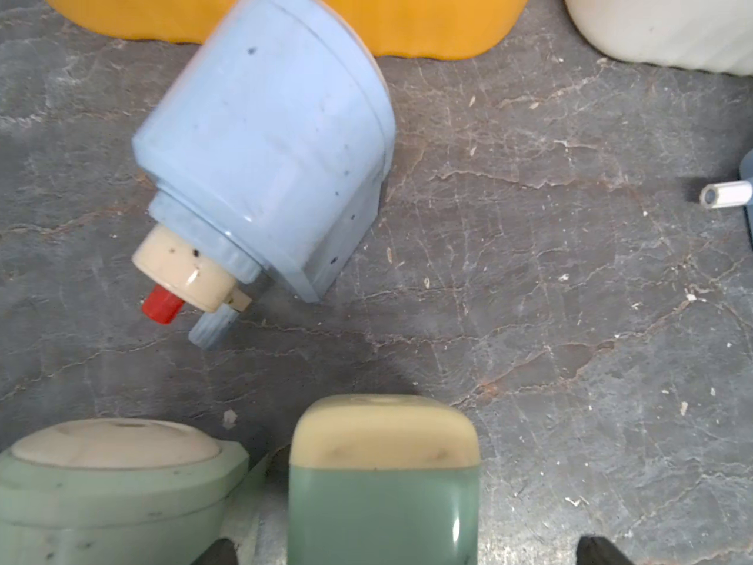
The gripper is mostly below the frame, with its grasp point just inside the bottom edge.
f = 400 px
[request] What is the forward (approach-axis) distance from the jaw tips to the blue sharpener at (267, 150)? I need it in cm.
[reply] 4.4 cm
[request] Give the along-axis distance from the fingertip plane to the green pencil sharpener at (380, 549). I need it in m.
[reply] 0.006 m
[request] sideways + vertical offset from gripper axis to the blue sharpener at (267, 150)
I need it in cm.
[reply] 3.3 cm to the left, 8.3 cm up
